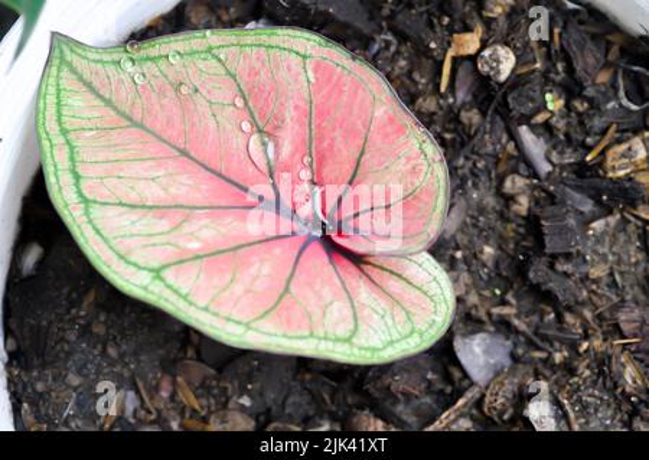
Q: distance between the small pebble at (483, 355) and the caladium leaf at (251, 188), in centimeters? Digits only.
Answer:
10.0
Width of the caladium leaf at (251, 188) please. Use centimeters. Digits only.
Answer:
8.7
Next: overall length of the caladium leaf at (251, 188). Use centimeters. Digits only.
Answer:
12.8
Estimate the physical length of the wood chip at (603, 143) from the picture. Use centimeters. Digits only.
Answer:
1.5
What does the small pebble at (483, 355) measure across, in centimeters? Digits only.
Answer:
1.6
